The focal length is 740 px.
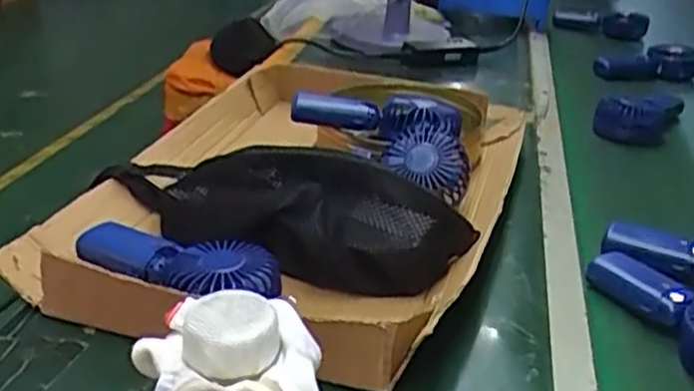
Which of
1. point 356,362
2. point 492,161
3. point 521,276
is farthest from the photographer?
point 492,161

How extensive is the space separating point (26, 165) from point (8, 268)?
1.61 meters

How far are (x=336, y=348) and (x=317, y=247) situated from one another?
0.10m

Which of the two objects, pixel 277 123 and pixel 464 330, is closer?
pixel 464 330

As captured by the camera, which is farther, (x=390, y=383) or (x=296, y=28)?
(x=296, y=28)

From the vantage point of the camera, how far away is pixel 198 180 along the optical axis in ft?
2.06

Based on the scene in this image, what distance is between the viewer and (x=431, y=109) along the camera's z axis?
0.76 metres

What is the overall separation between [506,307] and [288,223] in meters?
0.18

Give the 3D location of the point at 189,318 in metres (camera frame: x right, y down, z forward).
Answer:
(-0.071, 0.055, 0.332)

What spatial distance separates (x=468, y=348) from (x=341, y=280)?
11.0 cm

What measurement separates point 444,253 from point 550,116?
1.354ft

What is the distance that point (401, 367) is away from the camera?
0.49m

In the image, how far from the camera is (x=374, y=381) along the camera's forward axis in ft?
1.62

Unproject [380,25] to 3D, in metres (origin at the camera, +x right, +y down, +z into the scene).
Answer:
(0.051, -0.260, 1.129)

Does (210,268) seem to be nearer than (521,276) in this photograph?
Yes

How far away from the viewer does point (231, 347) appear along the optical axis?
0.32m

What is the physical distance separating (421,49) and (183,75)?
0.61 meters

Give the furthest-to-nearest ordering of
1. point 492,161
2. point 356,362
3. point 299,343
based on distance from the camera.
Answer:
point 492,161 → point 356,362 → point 299,343

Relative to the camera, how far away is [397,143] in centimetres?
69.8

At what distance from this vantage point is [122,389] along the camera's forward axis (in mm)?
495

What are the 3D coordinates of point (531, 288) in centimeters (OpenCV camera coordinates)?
(15.3, 7.7, 61.3)

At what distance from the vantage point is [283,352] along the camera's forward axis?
1.123 ft

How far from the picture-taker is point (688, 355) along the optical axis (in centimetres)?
55.8
